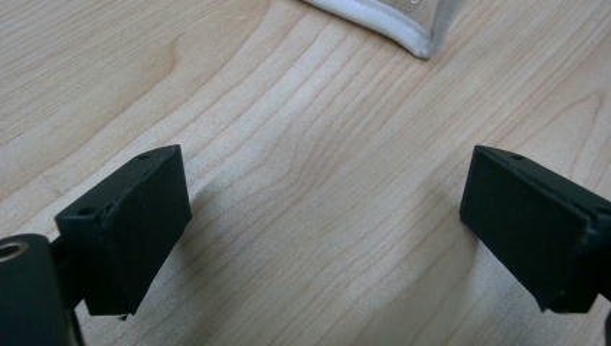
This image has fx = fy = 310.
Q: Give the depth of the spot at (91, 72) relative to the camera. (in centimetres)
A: 11.7
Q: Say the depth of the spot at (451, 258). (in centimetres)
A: 9.5
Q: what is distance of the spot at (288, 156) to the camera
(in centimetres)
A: 10.6
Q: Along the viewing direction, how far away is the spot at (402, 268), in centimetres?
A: 9.4
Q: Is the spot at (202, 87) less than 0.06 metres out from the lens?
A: No.
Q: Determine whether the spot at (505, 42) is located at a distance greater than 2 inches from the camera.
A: Yes.
